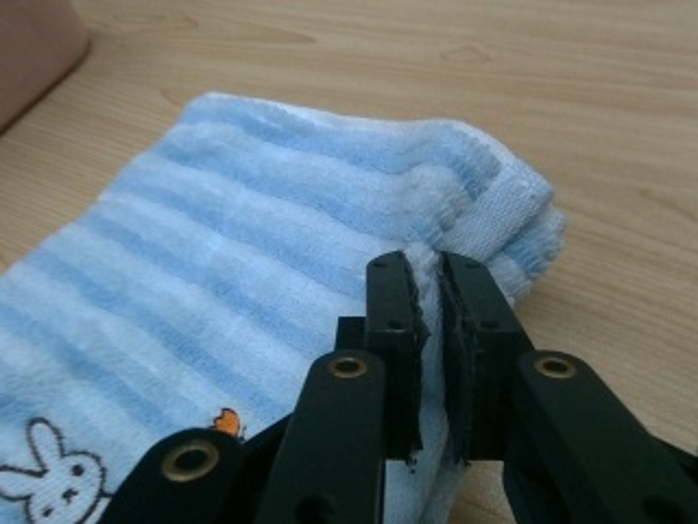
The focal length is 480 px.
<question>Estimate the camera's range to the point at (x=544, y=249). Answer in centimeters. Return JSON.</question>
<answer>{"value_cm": 12.0}</answer>
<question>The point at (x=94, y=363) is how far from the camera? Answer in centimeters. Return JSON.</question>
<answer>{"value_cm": 12.2}</answer>
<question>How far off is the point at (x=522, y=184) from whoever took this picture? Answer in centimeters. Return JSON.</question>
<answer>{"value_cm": 11.9}</answer>
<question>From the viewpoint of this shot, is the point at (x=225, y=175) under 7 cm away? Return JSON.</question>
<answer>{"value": false}</answer>
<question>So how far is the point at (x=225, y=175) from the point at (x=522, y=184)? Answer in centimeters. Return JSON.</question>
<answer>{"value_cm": 10.1}</answer>
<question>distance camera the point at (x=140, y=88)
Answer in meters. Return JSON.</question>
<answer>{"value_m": 0.232}</answer>
